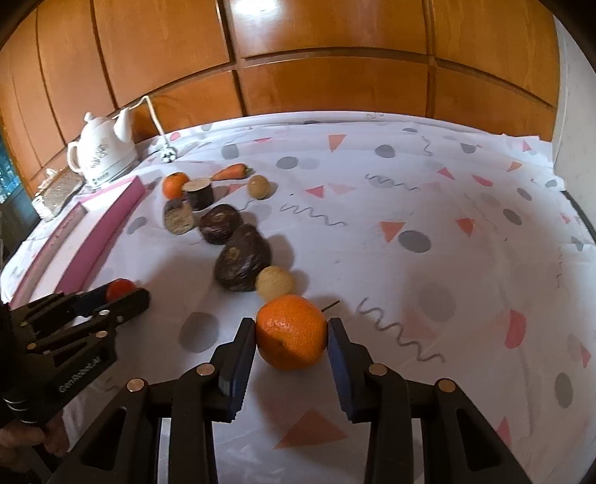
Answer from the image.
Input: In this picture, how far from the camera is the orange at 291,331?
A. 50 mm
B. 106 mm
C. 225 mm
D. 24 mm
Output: B. 106 mm
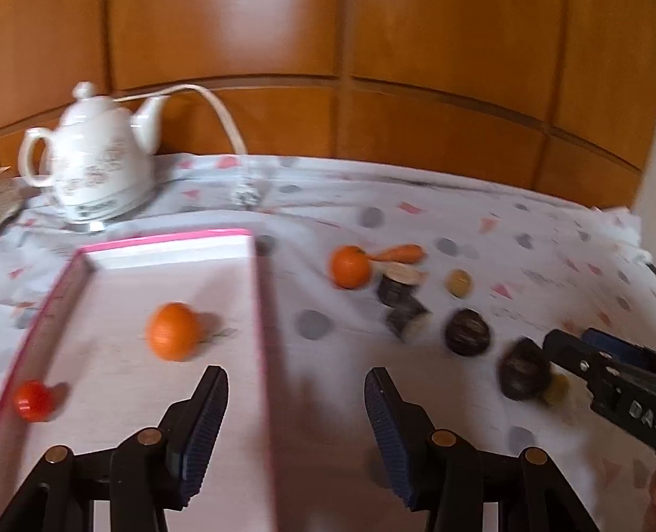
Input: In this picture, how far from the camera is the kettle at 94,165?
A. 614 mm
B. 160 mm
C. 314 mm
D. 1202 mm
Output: C. 314 mm
